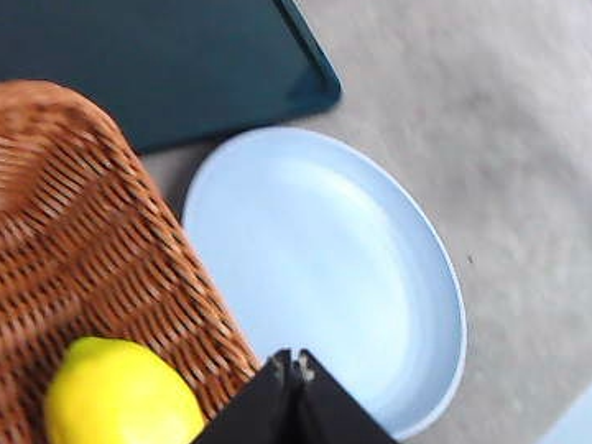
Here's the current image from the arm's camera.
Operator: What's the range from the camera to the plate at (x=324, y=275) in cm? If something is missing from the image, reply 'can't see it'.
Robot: approx. 46.8 cm
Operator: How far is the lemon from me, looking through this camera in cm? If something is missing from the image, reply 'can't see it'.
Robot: approx. 28.4 cm
